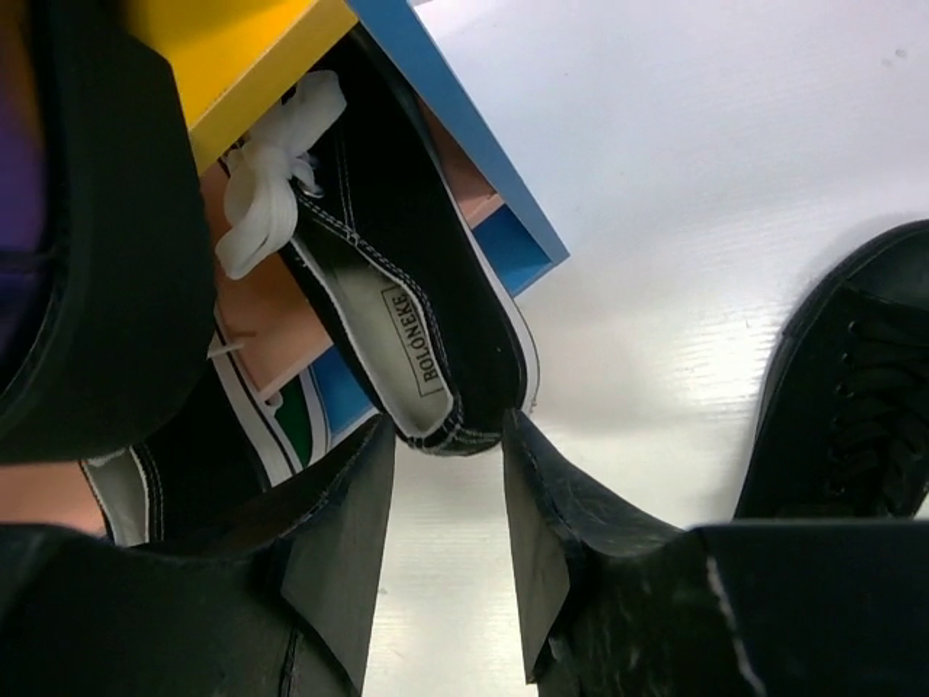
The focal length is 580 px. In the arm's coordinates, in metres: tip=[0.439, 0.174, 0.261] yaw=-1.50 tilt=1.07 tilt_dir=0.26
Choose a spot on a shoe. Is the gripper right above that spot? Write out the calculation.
Shoe: at (385, 257)
Where the gripper would land: (479, 429)
Gap right in the picture ≈ -0.027 m
Gap up in the picture ≈ 0.054 m
Picture right, in the arm's axes = (cos(yaw), sin(yaw)) = (cos(-1.50), sin(-1.50)) = (0.071, -0.997)
Picture up, in the arm's axes = (-sin(yaw), cos(yaw)) = (0.997, 0.071)
Move = gap right * picture right + gap up * picture up = -0.027 * (0.071, -0.997) + 0.054 * (0.997, 0.071) = (0.052, 0.031) m
Target = tip + move = (0.439, 0.174) + (0.052, 0.031) = (0.491, 0.205) m
Distance to move = sqrt(0.052^2 + 0.031^2) = 0.061 m
Lined up (within 0.02 m)? 0.061 >= 0.02, so no
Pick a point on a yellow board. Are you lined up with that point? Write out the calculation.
Yellow board: at (237, 54)
Where the gripper would land: (479, 429)
Gap right in the picture ≈ -0.028 m
Gap up in the picture ≈ 0.080 m
Picture right, in the arm's axes = (cos(yaw), sin(yaw)) = (cos(-1.50), sin(-1.50)) = (0.071, -0.997)
Picture up, in the arm's axes = (-sin(yaw), cos(yaw)) = (0.997, 0.071)
Move = gap right * picture right + gap up * picture up = -0.028 * (0.071, -0.997) + 0.080 * (0.997, 0.071) = (0.078, 0.034) m
Target = tip + move = (0.439, 0.174) + (0.078, 0.034) = (0.517, 0.208) m
Distance to move = sqrt(0.078^2 + 0.034^2) = 0.085 m
Lined up (within 0.02 m)? 0.085 >= 0.02, so no
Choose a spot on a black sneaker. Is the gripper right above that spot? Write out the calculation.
Black sneaker: at (844, 429)
Where the gripper would land: (479, 429)
Gap right in the picture ≈ 0.133 m
Gap up in the picture ≈ 0.002 m
Picture right, in the arm's axes = (cos(yaw), sin(yaw)) = (cos(-1.50), sin(-1.50)) = (0.071, -0.997)
Picture up, in the arm's axes = (-sin(yaw), cos(yaw)) = (0.997, 0.071)
Move = gap right * picture right + gap up * picture up = 0.133 * (0.071, -0.997) + 0.002 * (0.997, 0.071) = (0.011, -0.132) m
Target = tip + move = (0.439, 0.174) + (0.011, -0.132) = (0.450, 0.042) m
Distance to move = sqrt(0.011^2 + (-0.132)^2) = 0.132 m
Lined up (within 0.02 m)? 0.132 >= 0.02, so no
